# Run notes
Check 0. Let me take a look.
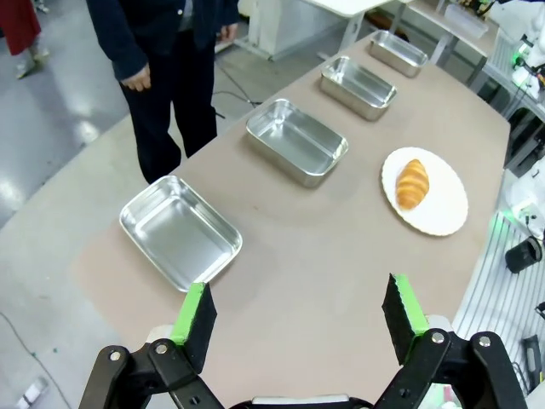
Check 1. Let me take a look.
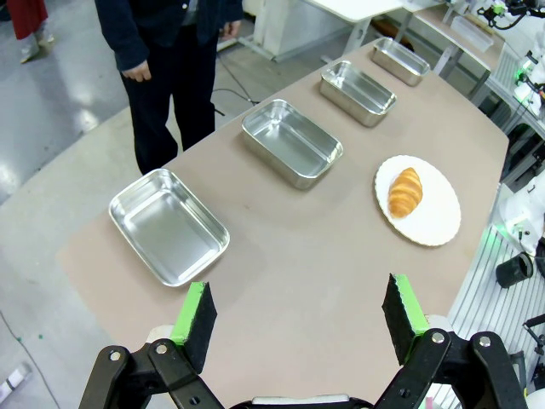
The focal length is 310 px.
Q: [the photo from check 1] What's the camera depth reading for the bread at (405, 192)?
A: 22.7 inches.
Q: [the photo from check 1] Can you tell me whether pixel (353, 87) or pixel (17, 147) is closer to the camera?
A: Pixel (353, 87).
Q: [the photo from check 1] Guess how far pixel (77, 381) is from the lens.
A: 38.9 inches.
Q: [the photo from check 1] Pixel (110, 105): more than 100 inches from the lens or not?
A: No.
